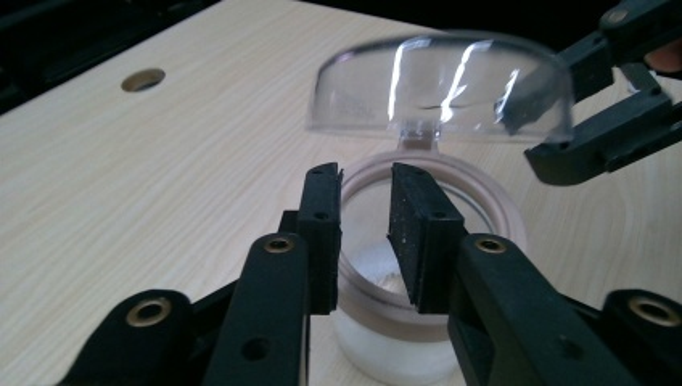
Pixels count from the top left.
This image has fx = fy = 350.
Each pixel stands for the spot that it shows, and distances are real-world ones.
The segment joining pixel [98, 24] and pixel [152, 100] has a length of 34.3 inches.
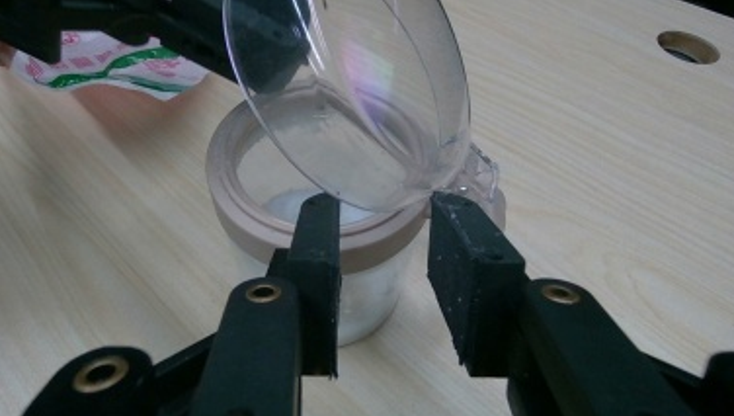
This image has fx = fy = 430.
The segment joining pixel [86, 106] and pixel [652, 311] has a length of 14.3 inches.
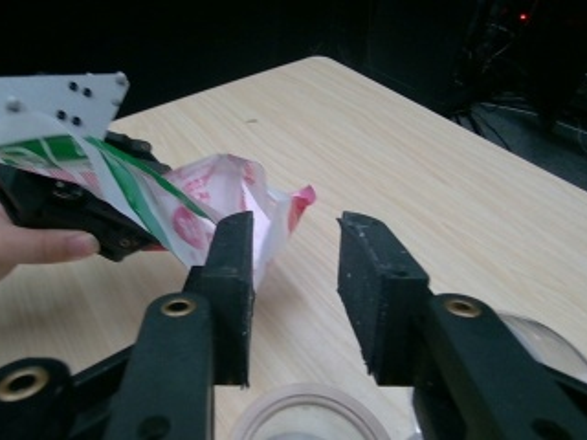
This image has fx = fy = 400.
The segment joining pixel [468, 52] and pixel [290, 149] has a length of 57.8 inches.
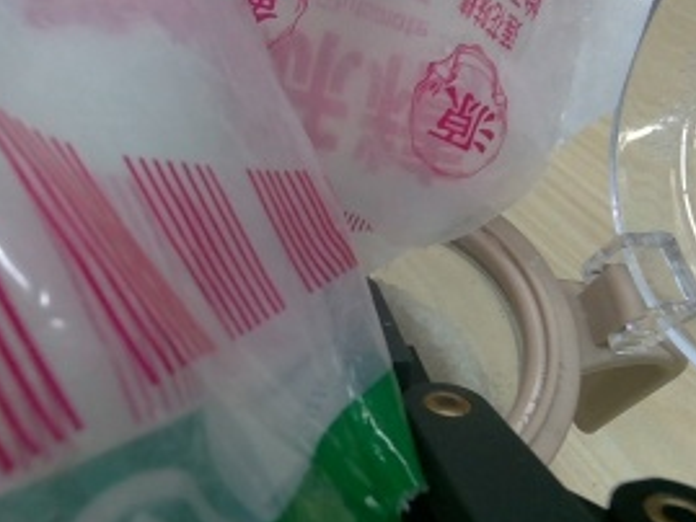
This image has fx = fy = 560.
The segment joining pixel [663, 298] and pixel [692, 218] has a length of 6.7 inches.
